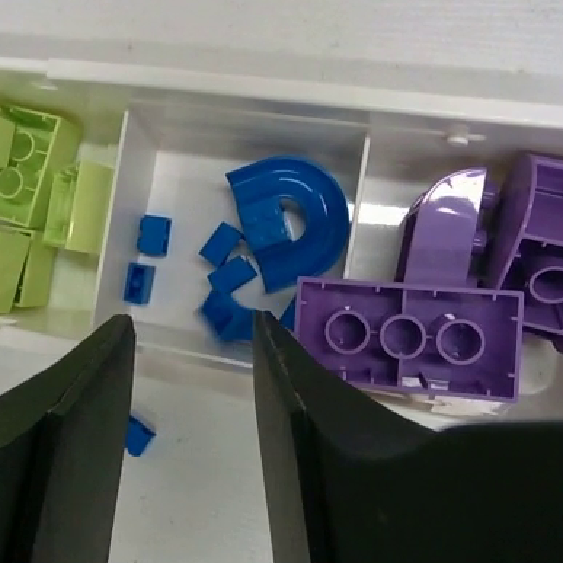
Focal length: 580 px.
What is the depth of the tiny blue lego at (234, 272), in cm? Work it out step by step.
True size ~ 1.7 cm
Edges: (213, 287), (249, 263)
Size in pixels = sqrt((249 - 213)**2 + (287 - 263)**2) = 43 px
Depth = focal length * true size / size in pixels = 580 * 1.7 / 43 = 22.9 cm
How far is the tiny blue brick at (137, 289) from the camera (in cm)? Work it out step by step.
True size ~ 1.6 cm
Edges: (135, 303), (142, 265)
Size in pixels = sqrt((142 - 135)**2 + (303 - 265)**2) = 39 px
Depth = focal length * true size / size in pixels = 580 * 1.6 / 39 = 23.8 cm
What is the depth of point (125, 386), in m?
0.13
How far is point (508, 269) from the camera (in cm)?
17.9
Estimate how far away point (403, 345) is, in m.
0.17
